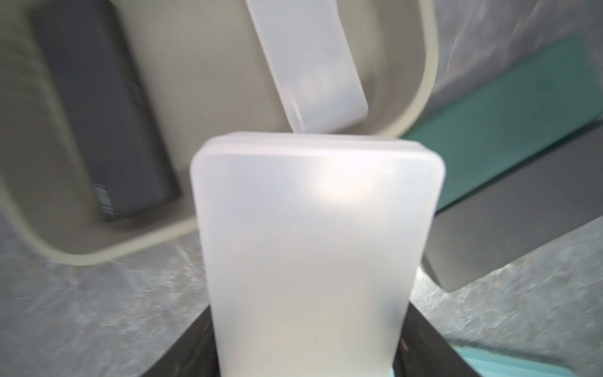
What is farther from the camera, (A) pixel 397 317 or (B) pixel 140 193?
(B) pixel 140 193

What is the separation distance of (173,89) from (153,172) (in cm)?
8.4

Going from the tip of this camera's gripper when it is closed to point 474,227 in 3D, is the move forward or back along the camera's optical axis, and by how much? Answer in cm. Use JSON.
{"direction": "forward", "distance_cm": 9.3}

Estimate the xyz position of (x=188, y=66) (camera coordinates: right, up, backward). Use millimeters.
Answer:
(-117, 114, -216)

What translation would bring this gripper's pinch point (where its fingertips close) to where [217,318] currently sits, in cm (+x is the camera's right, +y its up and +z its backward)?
(-2.7, 1.2, 2.9)

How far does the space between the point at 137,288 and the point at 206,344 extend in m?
0.241

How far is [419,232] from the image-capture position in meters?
0.061

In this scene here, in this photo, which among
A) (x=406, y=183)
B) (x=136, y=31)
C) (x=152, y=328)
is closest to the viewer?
(x=406, y=183)

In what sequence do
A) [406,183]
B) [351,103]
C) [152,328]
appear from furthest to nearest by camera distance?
[152,328] > [351,103] > [406,183]

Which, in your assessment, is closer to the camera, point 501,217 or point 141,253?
point 501,217

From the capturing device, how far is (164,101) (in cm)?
22.1

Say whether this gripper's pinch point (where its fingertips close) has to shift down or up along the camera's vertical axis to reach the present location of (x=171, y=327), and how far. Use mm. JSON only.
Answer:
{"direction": "down", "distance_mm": 102}

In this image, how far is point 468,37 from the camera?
0.199 meters

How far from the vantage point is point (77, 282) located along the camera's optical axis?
246 mm

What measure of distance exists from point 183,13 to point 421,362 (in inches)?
11.88

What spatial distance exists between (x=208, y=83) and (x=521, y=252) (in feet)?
1.087

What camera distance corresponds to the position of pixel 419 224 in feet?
0.200

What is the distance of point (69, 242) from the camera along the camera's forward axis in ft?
0.597

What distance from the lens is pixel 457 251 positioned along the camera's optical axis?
0.192 meters

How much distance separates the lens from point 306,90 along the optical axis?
0.551 ft

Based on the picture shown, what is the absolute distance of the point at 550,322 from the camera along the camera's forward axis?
0.708 ft

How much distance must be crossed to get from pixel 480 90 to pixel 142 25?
0.324 m

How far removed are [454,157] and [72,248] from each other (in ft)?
1.094

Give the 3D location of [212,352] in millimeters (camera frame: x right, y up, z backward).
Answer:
(-31, -54, -73)

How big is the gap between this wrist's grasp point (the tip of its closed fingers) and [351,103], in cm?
13.5

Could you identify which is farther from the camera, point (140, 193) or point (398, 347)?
point (140, 193)

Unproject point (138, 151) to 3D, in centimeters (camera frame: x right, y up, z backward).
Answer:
(-15.3, 3.0, -19.5)
